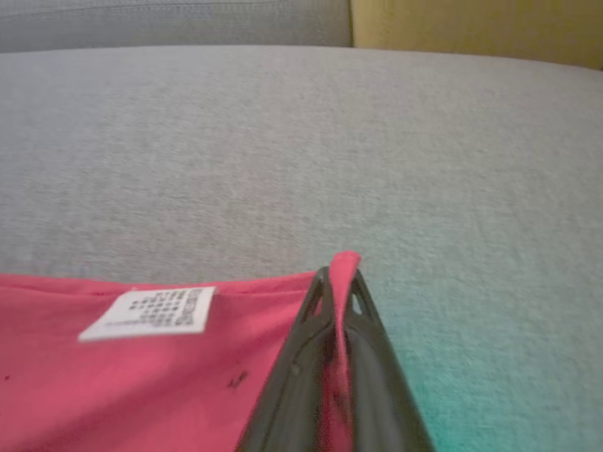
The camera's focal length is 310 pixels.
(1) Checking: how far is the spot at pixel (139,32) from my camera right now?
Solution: It's roughly 15.2 inches from the lens.
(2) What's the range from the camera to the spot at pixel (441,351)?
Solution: 4.3 inches.
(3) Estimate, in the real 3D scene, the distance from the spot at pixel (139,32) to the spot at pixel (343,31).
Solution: It comes to 9.6 inches.
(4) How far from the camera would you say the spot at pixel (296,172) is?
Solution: 6.4 inches or so.
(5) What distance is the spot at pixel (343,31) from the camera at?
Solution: Its depth is about 16.4 inches.
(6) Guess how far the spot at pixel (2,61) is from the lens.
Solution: That's 10.3 inches.
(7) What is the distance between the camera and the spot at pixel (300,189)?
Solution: I'd estimate 6.1 inches.
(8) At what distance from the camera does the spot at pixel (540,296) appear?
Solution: Maybe 4.7 inches.
